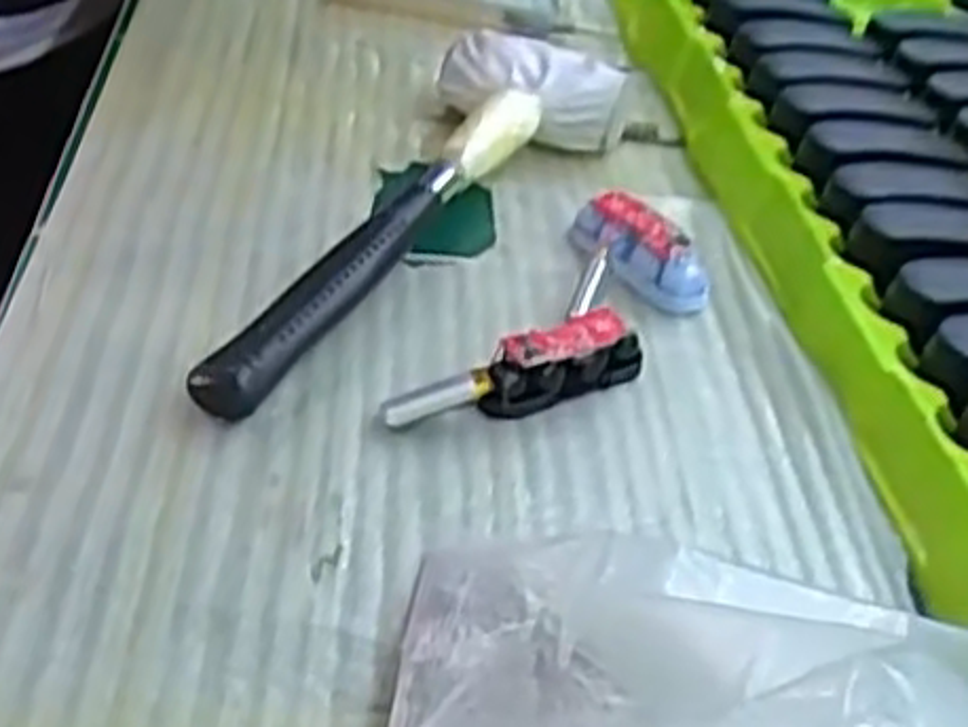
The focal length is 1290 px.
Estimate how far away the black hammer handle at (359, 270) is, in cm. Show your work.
Edges: (201, 409), (540, 99)
Actual size ~ 16.1 cm
Apparent size = sqrt((540 - 201)**2 + (409 - 99)**2) = 459 px
Distance = focal length * actual size / apparent size = 1290 * 16.1 / 459 = 45.2 cm
